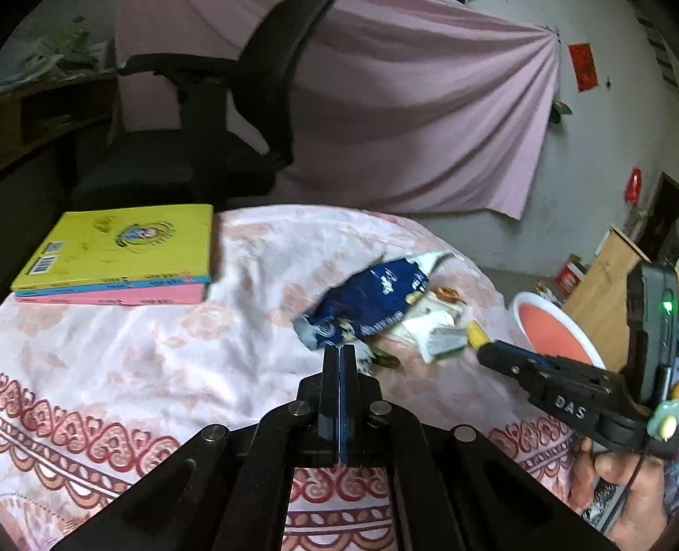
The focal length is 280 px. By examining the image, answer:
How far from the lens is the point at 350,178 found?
0.996 meters

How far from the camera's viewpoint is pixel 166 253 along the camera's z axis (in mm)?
190

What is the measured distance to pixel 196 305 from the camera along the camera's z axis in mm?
171

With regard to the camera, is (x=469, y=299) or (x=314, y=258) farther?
(x=469, y=299)

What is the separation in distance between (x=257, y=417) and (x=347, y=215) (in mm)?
227

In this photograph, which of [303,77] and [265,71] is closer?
[265,71]

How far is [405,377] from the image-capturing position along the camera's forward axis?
0.563 feet

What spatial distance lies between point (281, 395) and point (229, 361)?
0.037 m

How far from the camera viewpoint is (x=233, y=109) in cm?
68.8

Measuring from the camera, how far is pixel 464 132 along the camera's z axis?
3.113 feet

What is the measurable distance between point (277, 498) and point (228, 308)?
0.483 feet

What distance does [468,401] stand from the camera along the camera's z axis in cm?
16.0

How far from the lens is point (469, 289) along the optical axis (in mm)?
283

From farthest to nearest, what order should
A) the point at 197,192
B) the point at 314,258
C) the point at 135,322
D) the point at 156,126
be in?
1. the point at 156,126
2. the point at 197,192
3. the point at 314,258
4. the point at 135,322

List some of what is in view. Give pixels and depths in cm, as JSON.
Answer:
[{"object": "black office chair", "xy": [226, 129], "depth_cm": 34.2}, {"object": "blue wrapper", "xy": [368, 299], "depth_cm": 18.8}, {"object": "pink curtain", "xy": [423, 116], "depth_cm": 89.1}, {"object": "yellow cylinder", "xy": [476, 334], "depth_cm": 20.1}]

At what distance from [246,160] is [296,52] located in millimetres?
251

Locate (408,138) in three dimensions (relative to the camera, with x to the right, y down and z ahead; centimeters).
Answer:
(26.8, -53.0, 94.2)

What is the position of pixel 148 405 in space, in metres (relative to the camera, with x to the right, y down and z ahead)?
(-0.102, 0.068, 0.108)
